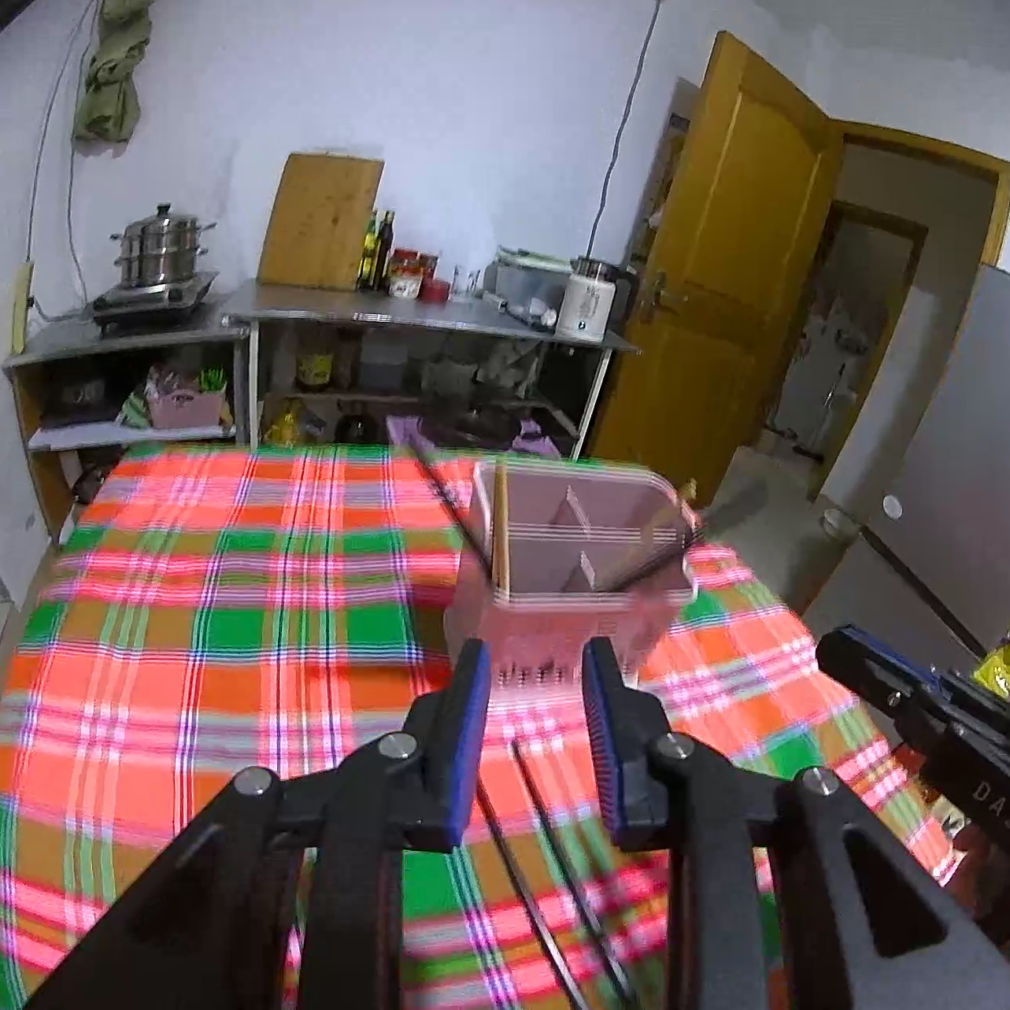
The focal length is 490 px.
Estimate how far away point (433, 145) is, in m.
1.160
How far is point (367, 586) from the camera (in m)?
0.377
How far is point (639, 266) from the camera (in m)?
1.588
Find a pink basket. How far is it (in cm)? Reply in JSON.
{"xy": [183, 407], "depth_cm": 94.2}
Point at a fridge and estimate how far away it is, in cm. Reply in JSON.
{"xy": [923, 545], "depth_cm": 86.3}
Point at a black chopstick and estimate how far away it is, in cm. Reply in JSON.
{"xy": [577, 890], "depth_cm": 22.6}
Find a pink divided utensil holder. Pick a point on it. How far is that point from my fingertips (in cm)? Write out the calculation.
Where the fingertips would meet: pixel (531, 654), depth: about 13.1 cm
Pink divided utensil holder: pixel (581, 524), depth: about 32.3 cm
Ahead = object depth - fingertip depth = 32.3 - 13.1 = 19.2 cm
Right of the fingertips: about 3.3 cm
Down from the fingertips: about -3.7 cm
Straight-line distance = sqrt(ahead^2 + right^2 + down^2) = sqrt(19.2^2 + 3.3^2 + (-3.7)^2) = 19.8 cm
